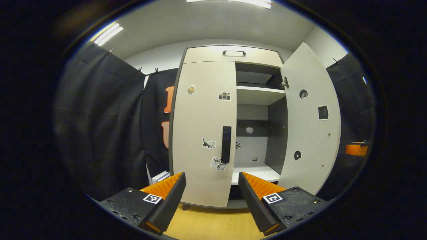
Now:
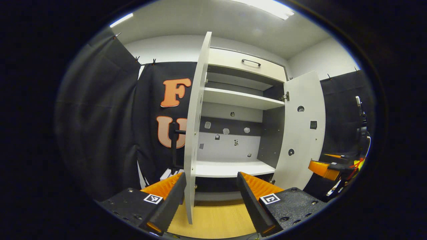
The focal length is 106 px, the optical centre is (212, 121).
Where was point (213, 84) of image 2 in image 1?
hidden
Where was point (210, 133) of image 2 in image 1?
hidden
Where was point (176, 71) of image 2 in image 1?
hidden
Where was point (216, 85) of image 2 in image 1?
hidden
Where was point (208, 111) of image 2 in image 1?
hidden
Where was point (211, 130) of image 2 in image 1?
hidden
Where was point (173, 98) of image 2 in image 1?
hidden
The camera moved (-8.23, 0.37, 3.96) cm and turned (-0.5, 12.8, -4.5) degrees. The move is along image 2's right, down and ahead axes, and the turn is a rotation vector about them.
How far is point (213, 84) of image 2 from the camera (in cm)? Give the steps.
Same point in image 1: hidden, so can't triangulate
Depth ≈ 85.4 cm
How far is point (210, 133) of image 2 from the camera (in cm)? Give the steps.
Same point in image 1: hidden, so can't triangulate
Depth ≈ 91.7 cm
